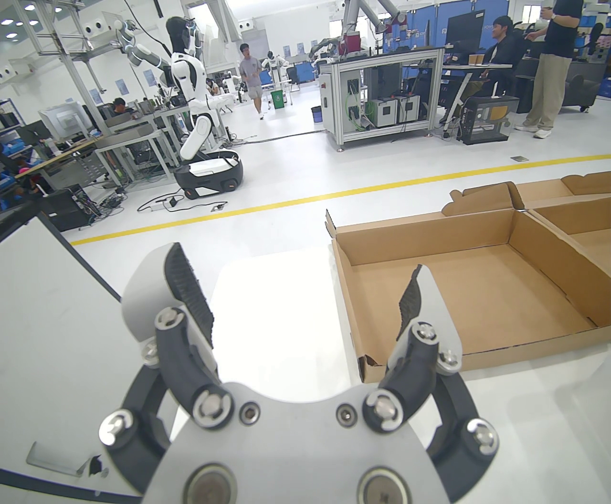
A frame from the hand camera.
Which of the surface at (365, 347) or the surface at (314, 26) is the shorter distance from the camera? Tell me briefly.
It's the surface at (365, 347).
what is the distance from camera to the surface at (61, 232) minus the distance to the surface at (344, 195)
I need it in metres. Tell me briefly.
The surface at (61, 232) sits 0.48 m further back.
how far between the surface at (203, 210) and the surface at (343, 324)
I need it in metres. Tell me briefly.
Estimated: 2.33 m.
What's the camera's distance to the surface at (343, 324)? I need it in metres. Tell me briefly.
Roughly 0.34 m.
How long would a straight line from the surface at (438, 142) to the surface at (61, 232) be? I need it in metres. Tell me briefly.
Approximately 4.61 m.
